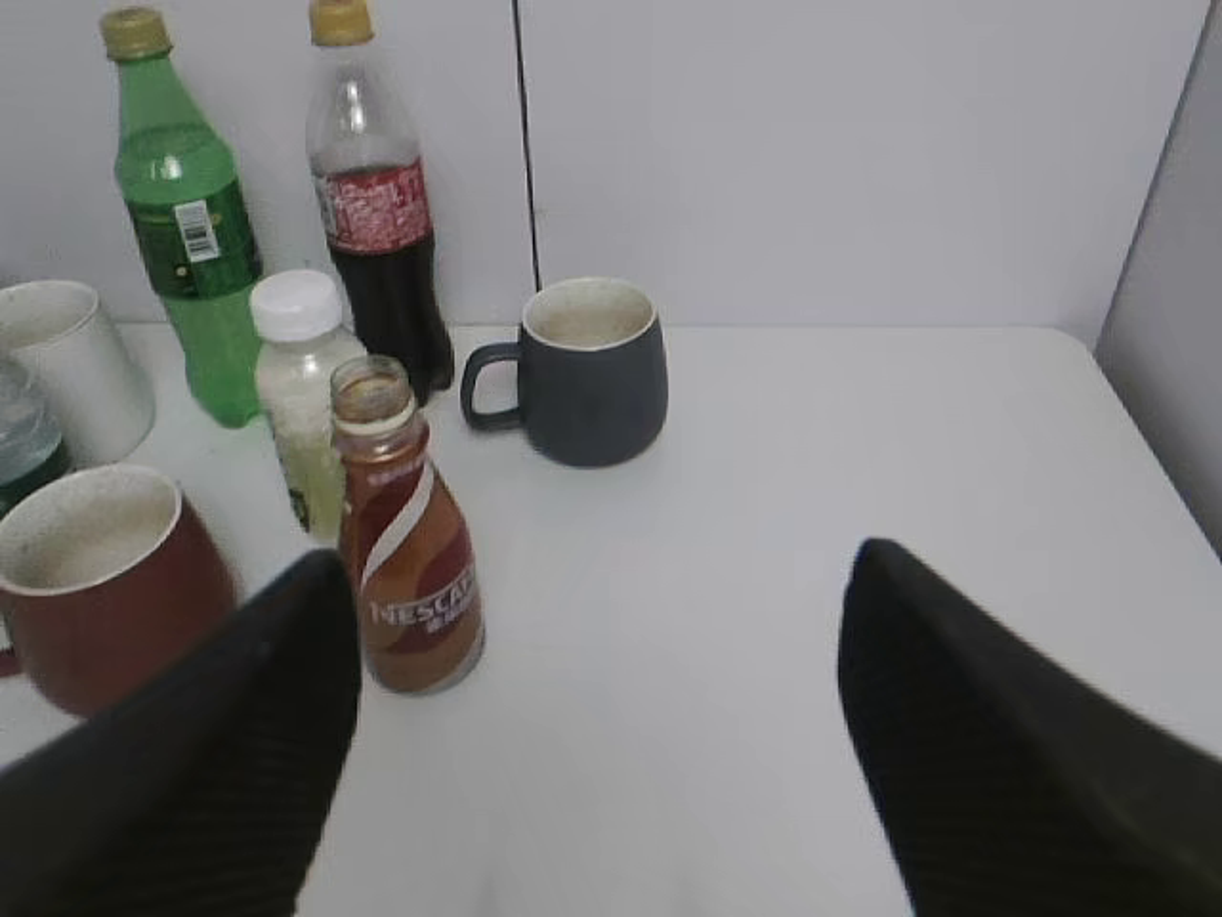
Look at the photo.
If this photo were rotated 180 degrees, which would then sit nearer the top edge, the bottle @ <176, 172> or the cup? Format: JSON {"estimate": "the cup"}
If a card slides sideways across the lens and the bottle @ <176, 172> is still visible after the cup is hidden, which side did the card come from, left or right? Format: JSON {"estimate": "right"}
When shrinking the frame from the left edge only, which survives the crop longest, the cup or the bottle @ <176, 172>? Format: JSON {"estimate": "the cup"}
